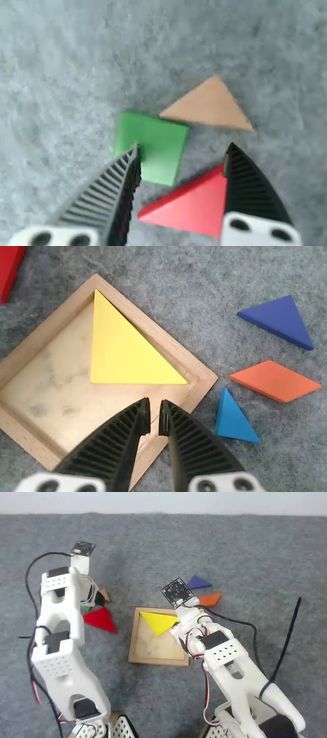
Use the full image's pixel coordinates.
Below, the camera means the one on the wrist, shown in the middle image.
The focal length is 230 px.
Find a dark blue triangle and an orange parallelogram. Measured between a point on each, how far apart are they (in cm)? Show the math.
Dark blue triangle: pixel (278, 320), depth ≈ 18.5 cm
Orange parallelogram: pixel (276, 380), depth ≈ 17.5 cm
Offset in the image plane ≈ 4.8 cm
Depth offset = 18.5 − 17.5 = 1.0 cm
Total distance = √(offset in the image plane² + depth offset²) = √(4.8² + 1.0²) = 4.9 cm
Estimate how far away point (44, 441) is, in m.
0.155
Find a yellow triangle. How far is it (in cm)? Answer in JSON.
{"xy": [122, 348], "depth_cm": 16.5}
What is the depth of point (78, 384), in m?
0.165
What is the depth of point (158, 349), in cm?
17.5
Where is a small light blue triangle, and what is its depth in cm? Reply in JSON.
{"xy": [233, 420], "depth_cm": 16.7}
